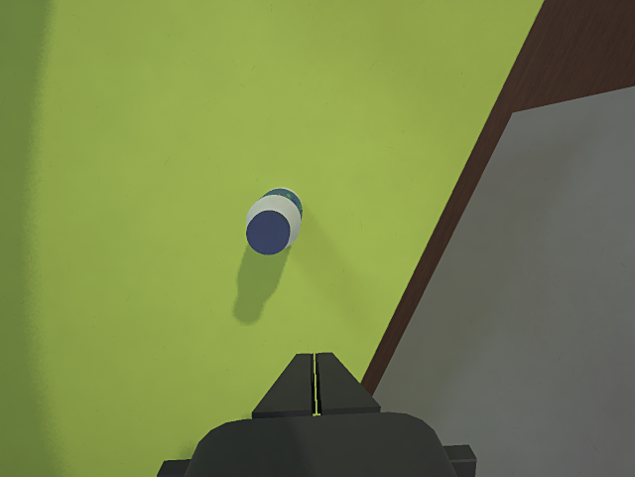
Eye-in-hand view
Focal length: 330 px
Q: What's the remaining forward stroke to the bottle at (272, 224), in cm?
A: About 8.5 centimetres along the axis.
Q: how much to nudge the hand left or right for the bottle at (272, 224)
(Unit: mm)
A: Probably 27 millimetres left.
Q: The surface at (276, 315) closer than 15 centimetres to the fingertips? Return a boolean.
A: False
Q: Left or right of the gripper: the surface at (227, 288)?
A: Pretty sure it's left.
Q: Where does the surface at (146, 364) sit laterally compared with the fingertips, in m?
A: Just about 0.192 metres left.
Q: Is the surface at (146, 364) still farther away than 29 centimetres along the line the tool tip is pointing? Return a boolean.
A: False
